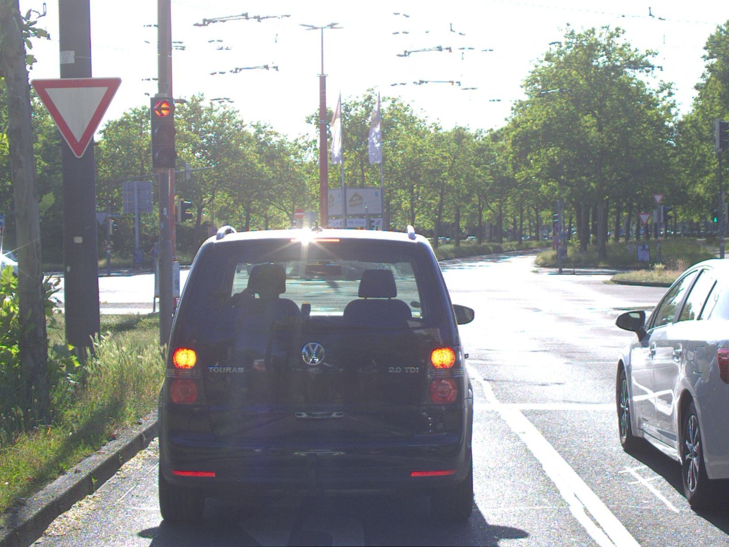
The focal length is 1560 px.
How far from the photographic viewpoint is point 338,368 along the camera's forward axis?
7.98 m

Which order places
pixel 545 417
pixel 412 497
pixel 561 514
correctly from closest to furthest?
pixel 412 497 → pixel 561 514 → pixel 545 417

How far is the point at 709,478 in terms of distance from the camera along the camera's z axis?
29.8 feet

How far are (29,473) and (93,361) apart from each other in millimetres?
4612

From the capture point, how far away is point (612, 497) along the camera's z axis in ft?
31.9

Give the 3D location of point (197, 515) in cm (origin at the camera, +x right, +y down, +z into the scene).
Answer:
(-90, 130, 843)

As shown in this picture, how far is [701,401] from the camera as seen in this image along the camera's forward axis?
937cm

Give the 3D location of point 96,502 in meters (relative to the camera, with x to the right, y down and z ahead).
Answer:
(-1.59, 1.35, 9.29)

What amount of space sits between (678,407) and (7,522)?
4289 millimetres

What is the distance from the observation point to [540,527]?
867cm

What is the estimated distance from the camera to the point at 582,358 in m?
22.2

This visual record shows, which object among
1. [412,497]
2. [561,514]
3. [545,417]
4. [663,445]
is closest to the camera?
[412,497]

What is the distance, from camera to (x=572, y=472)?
1064cm

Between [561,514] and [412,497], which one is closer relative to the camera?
[412,497]

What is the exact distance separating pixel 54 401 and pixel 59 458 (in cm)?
214

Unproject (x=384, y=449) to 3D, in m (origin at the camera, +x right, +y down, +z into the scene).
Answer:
(0.10, 0.89, 7.96)

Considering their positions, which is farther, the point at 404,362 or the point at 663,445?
the point at 663,445

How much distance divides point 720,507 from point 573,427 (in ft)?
14.9

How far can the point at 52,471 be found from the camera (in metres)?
9.64

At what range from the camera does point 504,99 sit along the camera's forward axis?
40.7m

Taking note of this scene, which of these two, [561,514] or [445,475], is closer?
[445,475]

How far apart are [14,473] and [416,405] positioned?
2.59 m

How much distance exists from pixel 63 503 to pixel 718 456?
363cm
